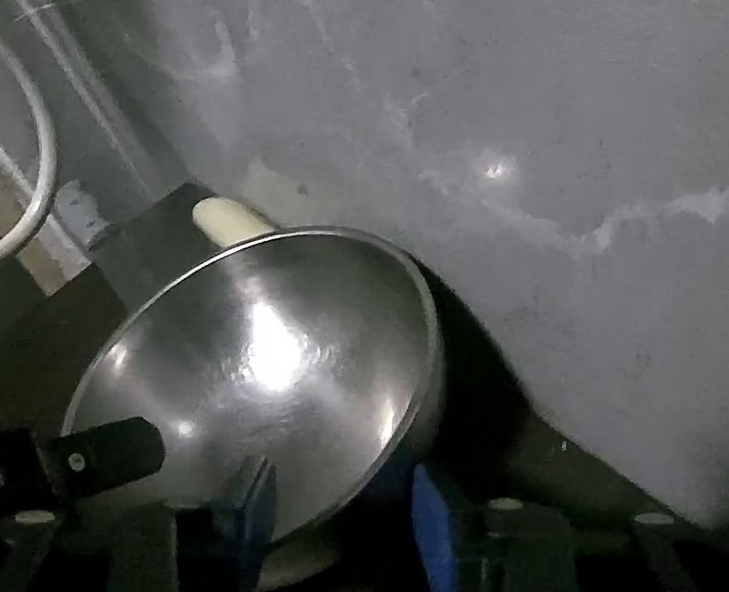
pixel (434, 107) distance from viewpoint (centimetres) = 13
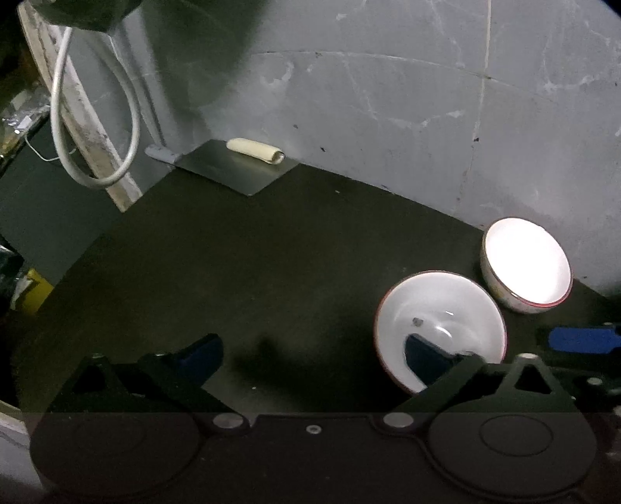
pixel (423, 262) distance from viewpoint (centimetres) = 24
